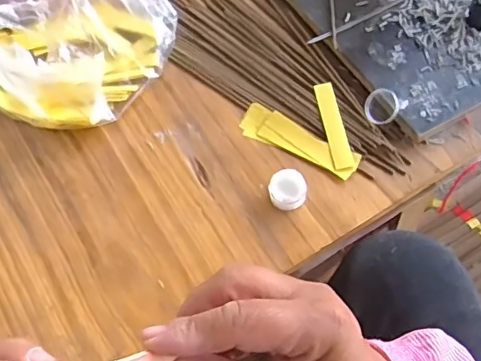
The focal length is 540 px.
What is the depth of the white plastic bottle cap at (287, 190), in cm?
54.7
